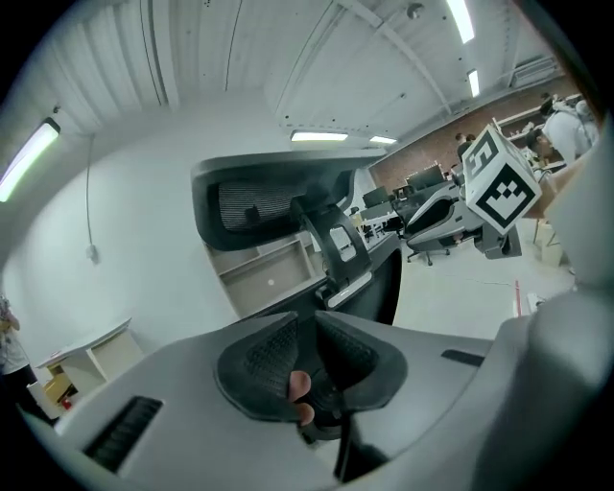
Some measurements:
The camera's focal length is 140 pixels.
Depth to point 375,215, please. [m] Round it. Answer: Estimated at 2.99 m.
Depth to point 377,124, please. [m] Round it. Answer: Estimated at 2.75 m.
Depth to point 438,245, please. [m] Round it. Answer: Estimated at 0.15 m.
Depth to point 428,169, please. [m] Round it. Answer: Estimated at 1.76 m.
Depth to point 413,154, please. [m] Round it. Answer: Estimated at 3.82 m.
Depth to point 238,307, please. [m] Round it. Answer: Estimated at 0.91 m.
